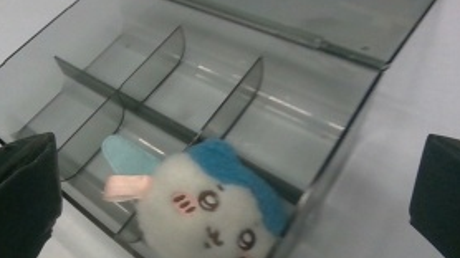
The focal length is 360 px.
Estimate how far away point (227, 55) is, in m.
0.24
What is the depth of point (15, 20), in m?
0.31
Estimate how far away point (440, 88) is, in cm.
19.6
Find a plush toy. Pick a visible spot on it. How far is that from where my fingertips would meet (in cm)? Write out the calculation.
Where the fingertips would meet: at (226, 148), depth ≈ 11.2 cm
Plush toy: at (212, 214), depth ≈ 13.8 cm
Forward = object depth - fingertip depth = 13.8 - 11.2 = 2.6 cm
Right of the fingertips ≈ -0.3 cm
Down from the fingertips ≈ 2.7 cm
Total distance = √(forward² + right² + down²) = √(2.6² + (-0.3)² + 2.7²) = 3.8 cm
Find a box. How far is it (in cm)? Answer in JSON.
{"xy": [171, 38], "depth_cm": 22.2}
